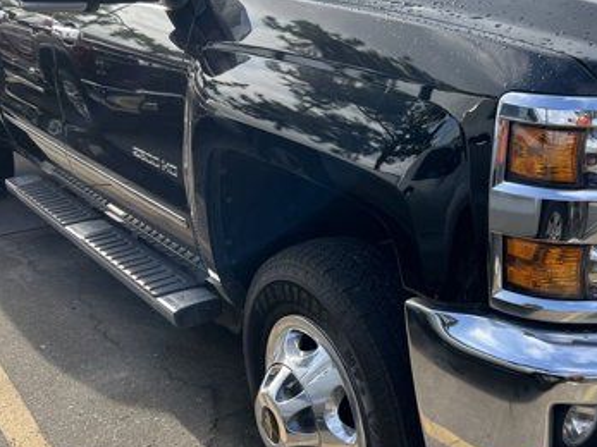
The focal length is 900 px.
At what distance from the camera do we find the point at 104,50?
3450 mm

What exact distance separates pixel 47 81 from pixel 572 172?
2.99 m

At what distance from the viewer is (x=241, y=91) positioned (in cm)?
258

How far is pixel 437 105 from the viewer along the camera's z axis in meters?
1.96

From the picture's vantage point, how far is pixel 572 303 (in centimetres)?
181

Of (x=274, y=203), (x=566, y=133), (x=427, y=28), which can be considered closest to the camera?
(x=566, y=133)

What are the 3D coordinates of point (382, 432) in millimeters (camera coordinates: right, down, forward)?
(208, 513, 2205)

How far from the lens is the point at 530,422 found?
1782 mm

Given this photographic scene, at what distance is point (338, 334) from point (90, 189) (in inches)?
90.4

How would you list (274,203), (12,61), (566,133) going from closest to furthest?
(566,133)
(274,203)
(12,61)

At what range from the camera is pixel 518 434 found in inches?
71.4

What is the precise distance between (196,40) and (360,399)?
1268 mm

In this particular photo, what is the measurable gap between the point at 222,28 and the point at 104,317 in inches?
84.3

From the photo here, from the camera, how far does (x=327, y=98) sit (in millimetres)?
2253

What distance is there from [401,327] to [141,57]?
1.51m

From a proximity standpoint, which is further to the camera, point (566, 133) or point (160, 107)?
point (160, 107)

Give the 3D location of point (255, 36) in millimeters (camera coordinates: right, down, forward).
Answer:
(-121, -534, 2595)

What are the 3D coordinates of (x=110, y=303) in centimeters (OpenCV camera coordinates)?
(-94, 40, 465)

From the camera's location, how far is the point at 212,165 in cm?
283

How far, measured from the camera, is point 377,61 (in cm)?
215

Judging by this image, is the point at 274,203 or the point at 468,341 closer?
the point at 468,341

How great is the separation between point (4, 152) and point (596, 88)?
18.0 feet

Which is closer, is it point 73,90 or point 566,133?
point 566,133
